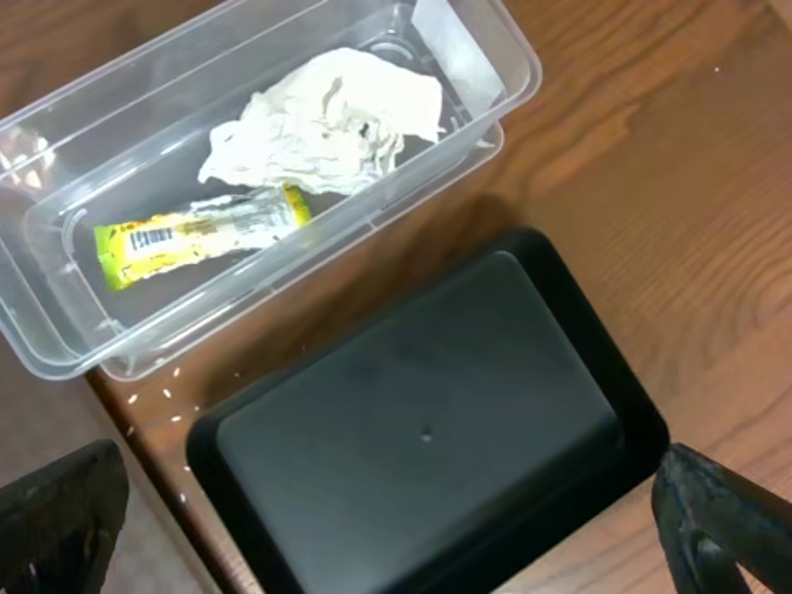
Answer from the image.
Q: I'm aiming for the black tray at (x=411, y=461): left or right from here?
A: I'd say right.
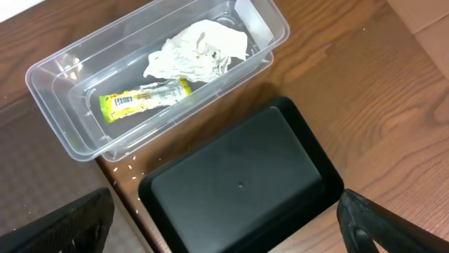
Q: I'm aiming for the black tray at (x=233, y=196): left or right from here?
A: I'd say right.
